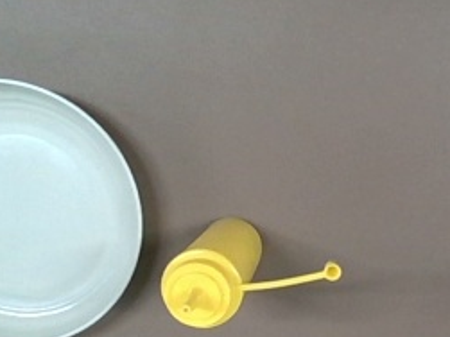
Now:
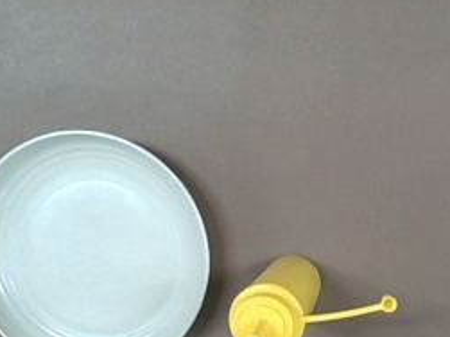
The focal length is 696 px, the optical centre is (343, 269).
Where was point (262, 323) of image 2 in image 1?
[197, 292]
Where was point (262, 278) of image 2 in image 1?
[198, 243]
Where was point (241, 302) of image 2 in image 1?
[174, 269]
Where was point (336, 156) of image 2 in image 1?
[278, 113]
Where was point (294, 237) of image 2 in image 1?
[234, 199]
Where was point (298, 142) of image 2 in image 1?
[238, 97]
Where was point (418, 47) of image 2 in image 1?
out of view
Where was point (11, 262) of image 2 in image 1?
out of view
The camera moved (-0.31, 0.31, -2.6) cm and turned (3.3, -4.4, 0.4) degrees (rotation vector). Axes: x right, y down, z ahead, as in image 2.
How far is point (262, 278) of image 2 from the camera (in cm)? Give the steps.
Match in image 1: (198, 243)
Lens distortion: small
With the camera's turn undone = (198, 243) rotated by (-3.3, 4.4, -0.4) degrees = (253, 284)
Parallax in x = 253 - 262 = -9 px, too small to triangulate
Depth by eye ≈ 48.0 cm
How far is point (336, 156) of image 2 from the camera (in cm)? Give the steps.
Match in image 1: (278, 113)
Lens distortion: small
With the camera's turn undone = (278, 113) rotated by (-3.3, 4.4, -0.4) degrees = (331, 155)
Parallax in x = 331 - 336 = -5 px, too small to triangulate
Depth by eye ≈ 55.3 cm
